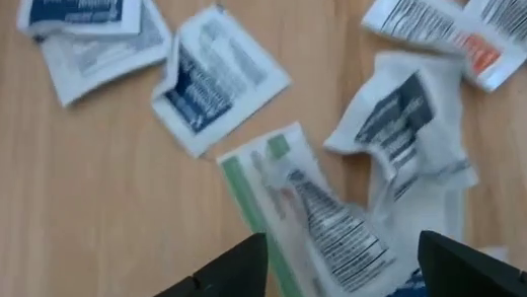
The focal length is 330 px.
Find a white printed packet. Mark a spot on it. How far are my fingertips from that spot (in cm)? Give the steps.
Where the fingertips would meet: at (341, 242), depth ≈ 11.0 cm
White printed packet: at (225, 76), depth ≈ 13.2 cm
Forward = object depth − fingertip depth = 13.2 − 11.0 = 2.2 cm
Right of the fingertips ≈ -4.5 cm
Down from the fingertips ≈ -6.3 cm
Total distance = √(forward² + right² + down²) = √(2.2² + (-4.5)² + (-6.3)²) = 8.0 cm
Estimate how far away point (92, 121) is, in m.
0.130
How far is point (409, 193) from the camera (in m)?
0.116
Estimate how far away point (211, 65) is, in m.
0.133
